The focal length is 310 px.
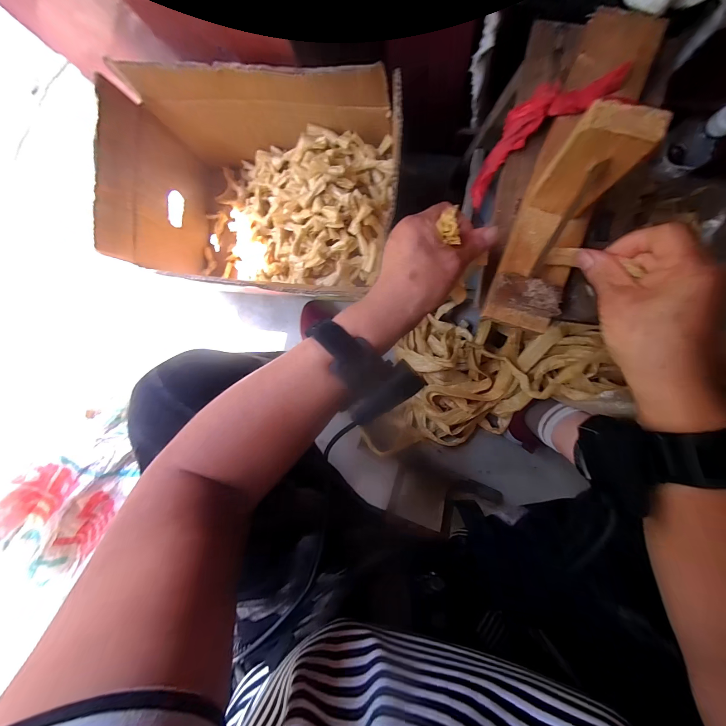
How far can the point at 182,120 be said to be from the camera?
55.1 cm

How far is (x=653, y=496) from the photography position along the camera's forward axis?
0.23 metres

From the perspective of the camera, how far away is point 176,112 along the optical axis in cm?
53.5

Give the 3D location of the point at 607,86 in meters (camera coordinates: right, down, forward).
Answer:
(0.211, -0.238, 0.263)

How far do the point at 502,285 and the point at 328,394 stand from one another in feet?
0.62

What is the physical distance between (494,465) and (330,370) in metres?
0.60

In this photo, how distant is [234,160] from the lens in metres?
0.65

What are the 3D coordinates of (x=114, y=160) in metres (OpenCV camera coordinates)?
(-0.395, -0.321, 0.485)

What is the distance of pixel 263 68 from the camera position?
0.41m

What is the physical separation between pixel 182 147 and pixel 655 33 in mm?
723

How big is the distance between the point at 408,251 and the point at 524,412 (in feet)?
1.54

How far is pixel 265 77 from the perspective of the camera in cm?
42.5

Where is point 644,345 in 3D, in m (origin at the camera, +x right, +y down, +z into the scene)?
(0.195, -0.012, 0.212)

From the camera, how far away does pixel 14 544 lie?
1.235ft

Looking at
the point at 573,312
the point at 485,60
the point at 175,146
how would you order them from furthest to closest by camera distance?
the point at 175,146 > the point at 485,60 > the point at 573,312

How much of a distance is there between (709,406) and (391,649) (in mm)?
259

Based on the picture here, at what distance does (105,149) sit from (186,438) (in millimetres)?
528

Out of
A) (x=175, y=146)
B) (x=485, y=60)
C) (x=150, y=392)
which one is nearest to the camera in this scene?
(x=150, y=392)

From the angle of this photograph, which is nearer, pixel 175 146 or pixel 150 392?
pixel 150 392

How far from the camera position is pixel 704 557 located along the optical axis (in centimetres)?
20.2

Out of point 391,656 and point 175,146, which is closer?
point 391,656

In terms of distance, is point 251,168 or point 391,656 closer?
point 391,656

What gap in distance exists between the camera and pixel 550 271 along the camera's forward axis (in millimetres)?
285
